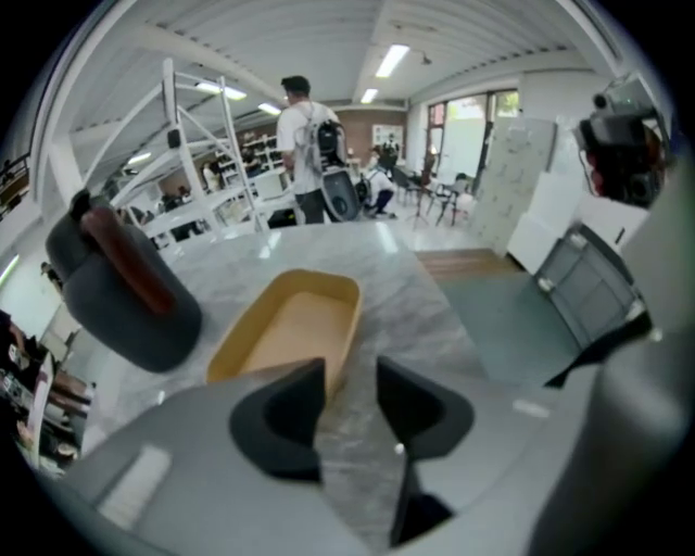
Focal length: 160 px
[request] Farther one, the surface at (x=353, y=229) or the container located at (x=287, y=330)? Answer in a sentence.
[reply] That's the surface at (x=353, y=229).
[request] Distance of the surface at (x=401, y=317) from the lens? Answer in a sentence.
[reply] The depth is 194 millimetres.
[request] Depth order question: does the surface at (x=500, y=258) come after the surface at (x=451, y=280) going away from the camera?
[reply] Yes
